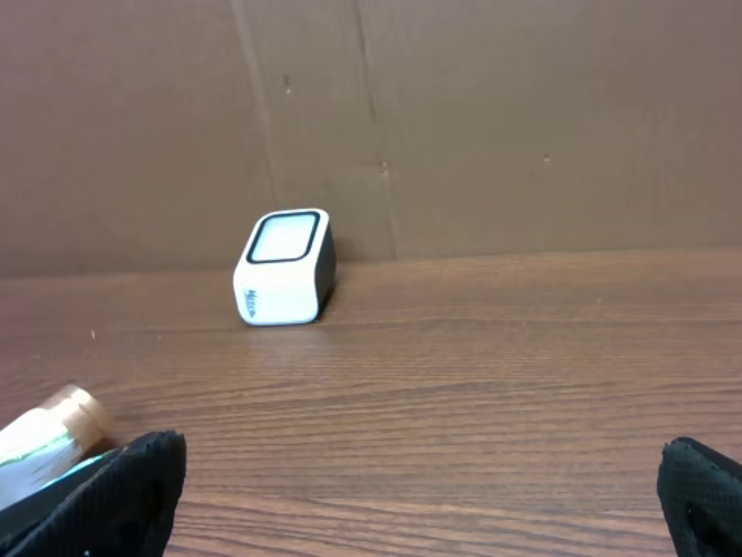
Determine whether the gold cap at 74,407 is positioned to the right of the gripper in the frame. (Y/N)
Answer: N.
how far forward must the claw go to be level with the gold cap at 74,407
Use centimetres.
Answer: 21.0
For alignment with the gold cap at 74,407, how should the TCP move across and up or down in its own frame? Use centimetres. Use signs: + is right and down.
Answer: -24.9, 16.1
